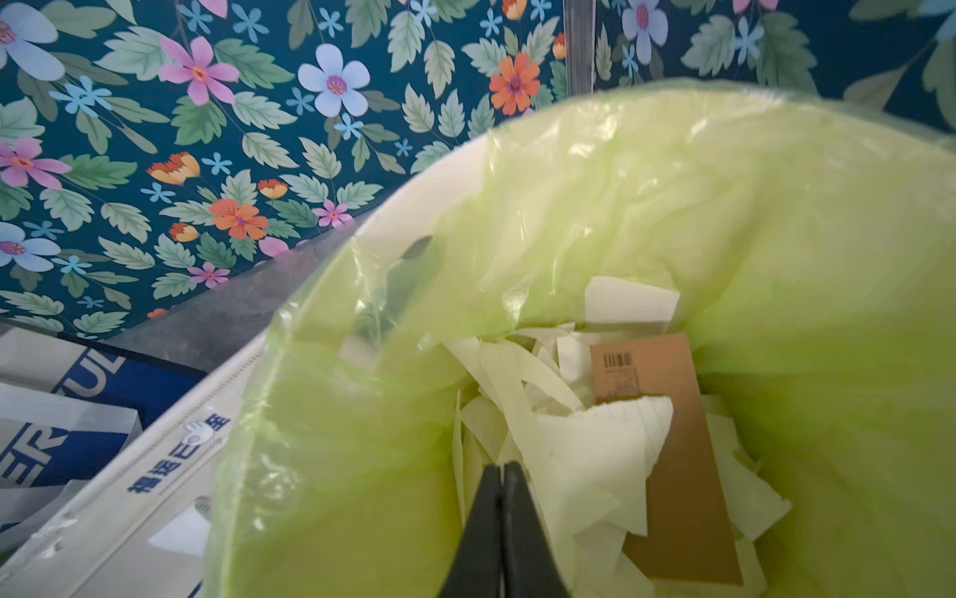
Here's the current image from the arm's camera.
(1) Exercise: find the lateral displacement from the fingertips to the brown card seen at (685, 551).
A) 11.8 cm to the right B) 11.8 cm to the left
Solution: A)
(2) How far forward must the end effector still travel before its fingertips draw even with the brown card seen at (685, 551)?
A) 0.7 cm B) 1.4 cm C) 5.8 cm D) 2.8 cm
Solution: C)
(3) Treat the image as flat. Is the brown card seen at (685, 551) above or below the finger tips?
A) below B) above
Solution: A)
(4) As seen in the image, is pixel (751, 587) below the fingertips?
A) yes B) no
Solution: A)
